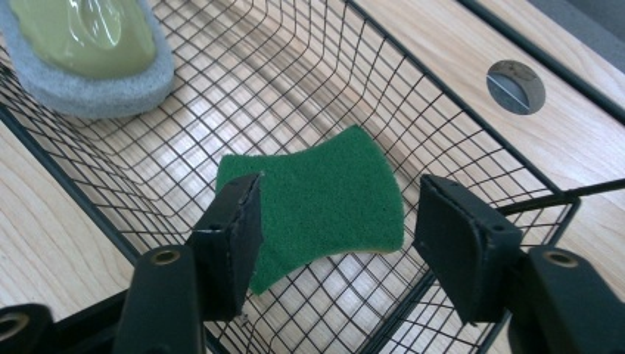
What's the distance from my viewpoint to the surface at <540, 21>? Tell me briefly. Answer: I'd say 0.273 m.
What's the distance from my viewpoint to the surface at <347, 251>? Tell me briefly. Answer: I'd say 0.170 m.
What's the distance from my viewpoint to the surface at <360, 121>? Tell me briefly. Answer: I'd say 0.220 m.
